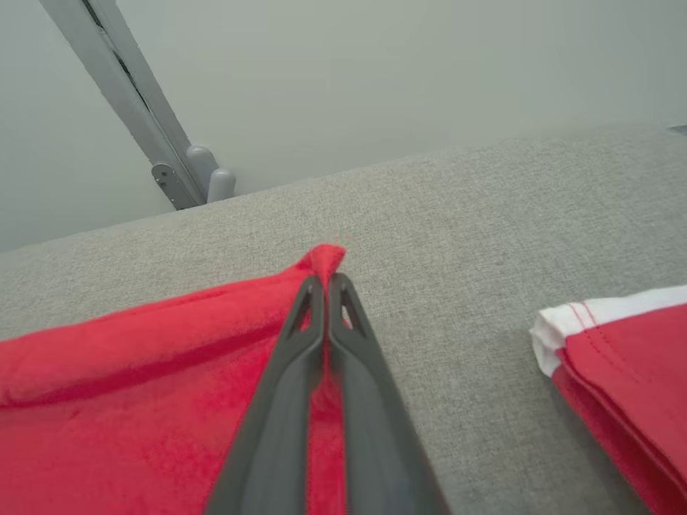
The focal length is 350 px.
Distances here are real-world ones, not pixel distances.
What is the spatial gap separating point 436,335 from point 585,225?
117 mm

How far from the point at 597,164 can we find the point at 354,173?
0.167 m

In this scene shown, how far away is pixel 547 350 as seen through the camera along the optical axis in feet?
0.509

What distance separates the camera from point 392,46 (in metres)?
0.478

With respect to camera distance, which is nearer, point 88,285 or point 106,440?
point 106,440

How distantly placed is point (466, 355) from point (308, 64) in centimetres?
44.8

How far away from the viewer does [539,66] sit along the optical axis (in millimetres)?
535

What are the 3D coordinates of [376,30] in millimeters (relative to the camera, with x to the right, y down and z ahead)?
(43, -296, 458)

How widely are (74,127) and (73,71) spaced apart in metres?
0.084

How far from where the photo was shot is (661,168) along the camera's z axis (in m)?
0.244

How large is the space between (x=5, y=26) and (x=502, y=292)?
0.587 metres

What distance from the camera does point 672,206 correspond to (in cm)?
22.0

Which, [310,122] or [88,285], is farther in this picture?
[310,122]

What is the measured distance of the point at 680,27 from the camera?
519 mm

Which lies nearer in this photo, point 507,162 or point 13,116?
point 507,162

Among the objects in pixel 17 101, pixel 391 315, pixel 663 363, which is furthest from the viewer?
pixel 17 101

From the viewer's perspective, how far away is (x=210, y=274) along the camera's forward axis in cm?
21.7

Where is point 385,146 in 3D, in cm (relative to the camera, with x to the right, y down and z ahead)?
(7.0, -18.6, 60.2)

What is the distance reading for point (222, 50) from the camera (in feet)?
1.448

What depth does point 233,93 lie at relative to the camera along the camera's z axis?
1.599ft

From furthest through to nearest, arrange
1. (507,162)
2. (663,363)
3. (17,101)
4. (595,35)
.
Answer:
(595,35) → (17,101) → (507,162) → (663,363)

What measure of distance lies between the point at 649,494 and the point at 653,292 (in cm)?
7.8

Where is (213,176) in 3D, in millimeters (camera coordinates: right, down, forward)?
(-216, -135, 570)
